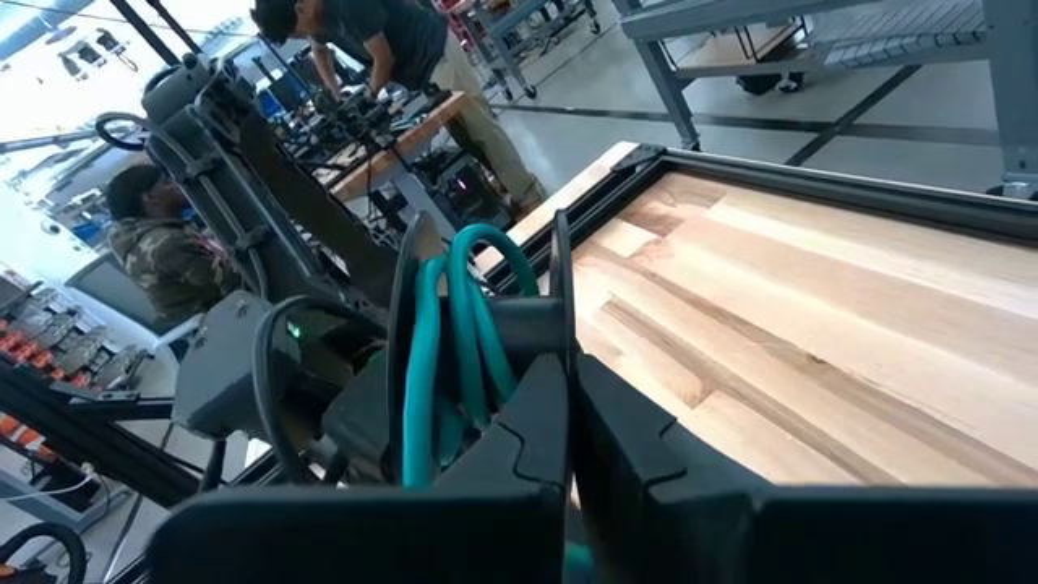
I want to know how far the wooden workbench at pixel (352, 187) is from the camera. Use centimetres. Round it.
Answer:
approx. 197 cm
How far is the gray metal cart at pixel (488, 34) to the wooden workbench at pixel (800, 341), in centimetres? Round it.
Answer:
approx. 502 cm
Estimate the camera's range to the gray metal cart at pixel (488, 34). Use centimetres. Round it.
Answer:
approx. 480 cm
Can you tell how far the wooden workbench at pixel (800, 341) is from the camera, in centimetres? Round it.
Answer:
approx. 39 cm
